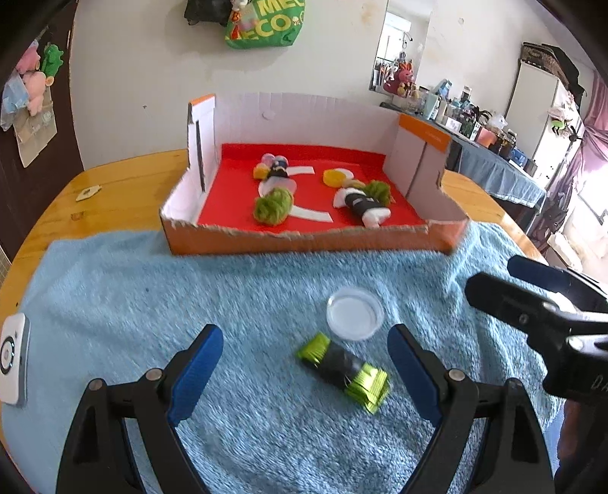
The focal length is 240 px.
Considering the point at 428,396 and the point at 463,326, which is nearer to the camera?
the point at 428,396

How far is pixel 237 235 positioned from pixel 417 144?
262 millimetres

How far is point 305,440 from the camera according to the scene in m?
0.10

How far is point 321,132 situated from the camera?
31.5 centimetres

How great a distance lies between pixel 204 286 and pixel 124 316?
7.1cm

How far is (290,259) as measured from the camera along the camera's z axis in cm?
17.7

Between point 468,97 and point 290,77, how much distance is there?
1.10 metres

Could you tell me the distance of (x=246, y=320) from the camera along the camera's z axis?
0.491 feet

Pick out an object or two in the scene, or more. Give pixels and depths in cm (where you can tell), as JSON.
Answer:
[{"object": "round button", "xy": [8, 358]}, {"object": "green-and-black wrapped roll", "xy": [343, 368], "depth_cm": 12.2}, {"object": "white-and-black roll", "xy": [364, 207], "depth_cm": 22.6}, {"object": "cardboard box", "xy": [304, 243], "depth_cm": 16.6}, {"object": "clear round lid", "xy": [355, 314]}, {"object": "blue towel", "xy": [152, 304], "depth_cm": 14.5}]

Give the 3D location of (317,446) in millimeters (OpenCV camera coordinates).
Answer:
(7, 109, 94)

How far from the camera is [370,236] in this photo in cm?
16.7

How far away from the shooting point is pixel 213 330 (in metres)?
0.10

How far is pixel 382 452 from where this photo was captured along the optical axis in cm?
9.1

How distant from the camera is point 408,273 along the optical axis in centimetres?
19.4

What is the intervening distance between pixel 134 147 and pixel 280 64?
91.2 centimetres

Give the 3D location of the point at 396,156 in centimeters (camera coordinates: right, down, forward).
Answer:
(14.2, -14.2, 32.3)

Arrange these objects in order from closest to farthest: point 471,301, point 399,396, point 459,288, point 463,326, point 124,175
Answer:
point 471,301, point 399,396, point 463,326, point 459,288, point 124,175

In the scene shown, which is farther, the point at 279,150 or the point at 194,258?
the point at 279,150
